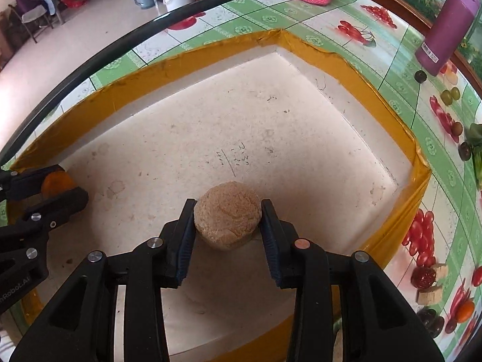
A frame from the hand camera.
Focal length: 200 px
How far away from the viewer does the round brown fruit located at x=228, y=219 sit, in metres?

approx. 0.099 m

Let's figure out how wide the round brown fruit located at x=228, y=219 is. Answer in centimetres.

approx. 3.7 cm

